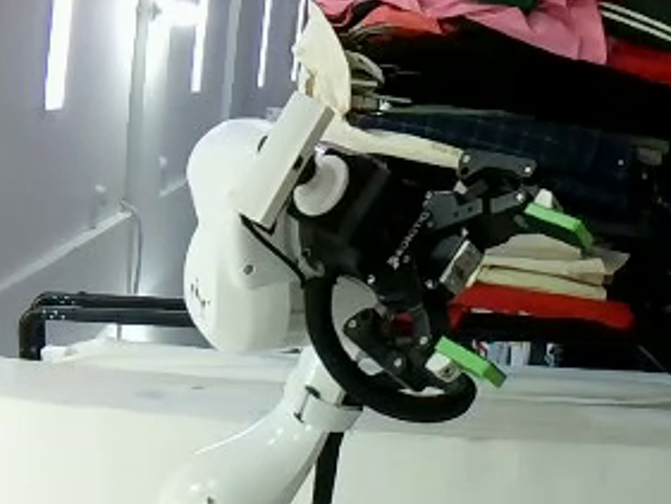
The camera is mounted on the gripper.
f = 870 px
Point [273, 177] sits 19 in from the camera.
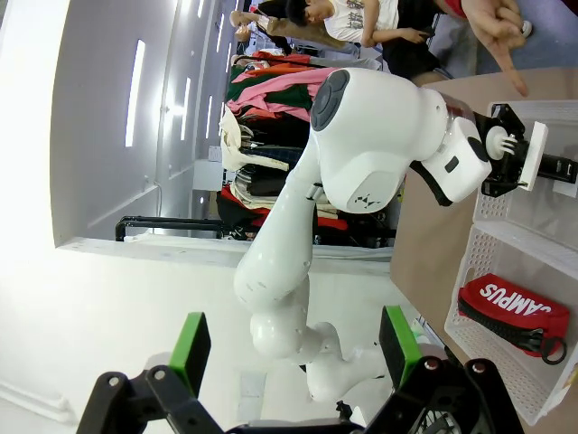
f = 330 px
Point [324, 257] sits 87 in from the camera.
